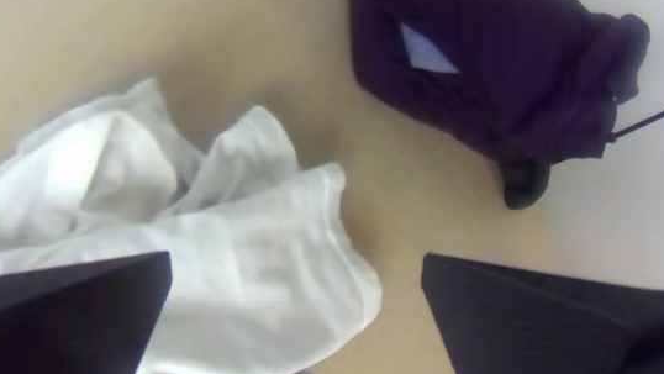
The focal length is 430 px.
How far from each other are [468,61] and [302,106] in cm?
15.5

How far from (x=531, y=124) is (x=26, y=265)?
39.9cm

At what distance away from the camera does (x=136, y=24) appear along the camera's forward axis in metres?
0.275

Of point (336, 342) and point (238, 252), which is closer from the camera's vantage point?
point (238, 252)

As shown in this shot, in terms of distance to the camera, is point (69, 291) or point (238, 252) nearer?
point (69, 291)

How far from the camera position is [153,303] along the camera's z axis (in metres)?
0.091

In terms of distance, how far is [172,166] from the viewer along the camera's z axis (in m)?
0.247

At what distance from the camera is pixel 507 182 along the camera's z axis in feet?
1.648

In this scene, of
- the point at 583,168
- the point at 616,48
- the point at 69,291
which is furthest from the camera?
the point at 583,168

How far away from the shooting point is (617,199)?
987mm

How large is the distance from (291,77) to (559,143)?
26.3 centimetres

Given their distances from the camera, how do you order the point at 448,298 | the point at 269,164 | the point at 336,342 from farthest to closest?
the point at 269,164
the point at 336,342
the point at 448,298

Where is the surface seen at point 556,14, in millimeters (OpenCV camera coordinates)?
(231, -168, 362)

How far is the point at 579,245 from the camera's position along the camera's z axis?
1086 millimetres

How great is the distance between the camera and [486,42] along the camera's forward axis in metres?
0.349

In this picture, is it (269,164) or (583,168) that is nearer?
(269,164)

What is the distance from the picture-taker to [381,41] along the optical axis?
0.383 metres

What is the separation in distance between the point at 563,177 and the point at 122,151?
3.979ft

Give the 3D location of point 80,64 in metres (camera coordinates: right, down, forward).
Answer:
(-0.167, -0.080, 0.241)

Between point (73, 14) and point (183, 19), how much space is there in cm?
8.9

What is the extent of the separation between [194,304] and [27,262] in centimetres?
9.7

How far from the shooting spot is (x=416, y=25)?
35.2cm

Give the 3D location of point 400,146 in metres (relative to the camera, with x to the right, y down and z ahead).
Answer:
(0.067, -0.039, 0.411)
